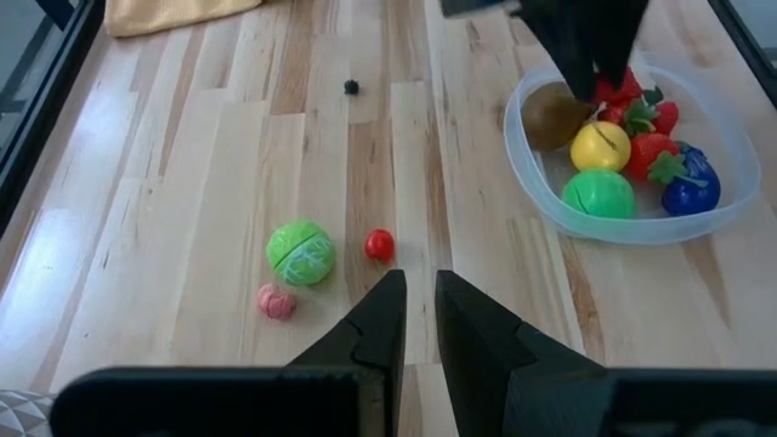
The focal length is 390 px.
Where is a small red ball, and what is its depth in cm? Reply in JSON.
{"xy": [379, 244], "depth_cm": 30.1}
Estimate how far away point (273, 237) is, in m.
0.290
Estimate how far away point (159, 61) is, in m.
0.441
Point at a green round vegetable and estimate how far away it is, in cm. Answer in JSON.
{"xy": [299, 253], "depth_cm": 27.9}
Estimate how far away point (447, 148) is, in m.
0.357
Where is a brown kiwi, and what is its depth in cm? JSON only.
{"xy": [557, 112], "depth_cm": 31.5}
